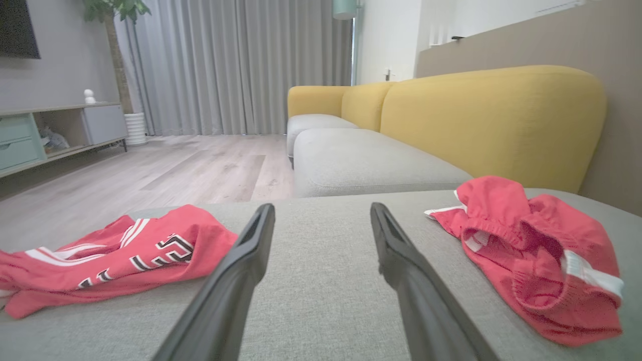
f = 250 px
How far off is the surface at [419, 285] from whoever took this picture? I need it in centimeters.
~7.1 centimeters
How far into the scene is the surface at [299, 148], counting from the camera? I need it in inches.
~48.8 inches
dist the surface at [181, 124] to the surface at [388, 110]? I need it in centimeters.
~306.0 centimeters
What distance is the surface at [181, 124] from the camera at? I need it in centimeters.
~343.3 centimeters
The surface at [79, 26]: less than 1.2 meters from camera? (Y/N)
N
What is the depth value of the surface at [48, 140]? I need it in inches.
~69.9 inches
